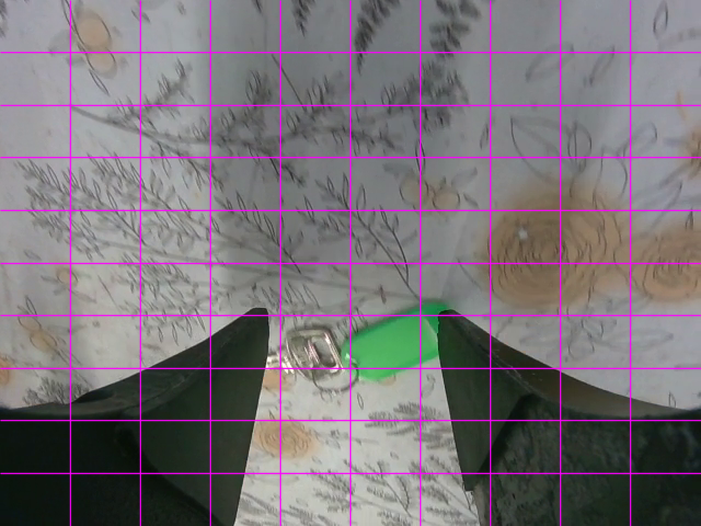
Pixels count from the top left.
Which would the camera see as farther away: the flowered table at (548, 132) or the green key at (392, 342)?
the green key
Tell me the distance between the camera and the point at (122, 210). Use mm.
150mm
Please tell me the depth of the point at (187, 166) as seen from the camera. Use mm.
139mm
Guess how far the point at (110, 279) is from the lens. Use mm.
165mm
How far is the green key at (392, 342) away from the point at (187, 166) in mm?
94mm
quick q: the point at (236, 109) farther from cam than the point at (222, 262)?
no
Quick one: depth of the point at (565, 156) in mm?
122mm
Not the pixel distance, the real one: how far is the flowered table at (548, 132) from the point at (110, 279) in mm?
162mm
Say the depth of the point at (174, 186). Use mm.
143mm
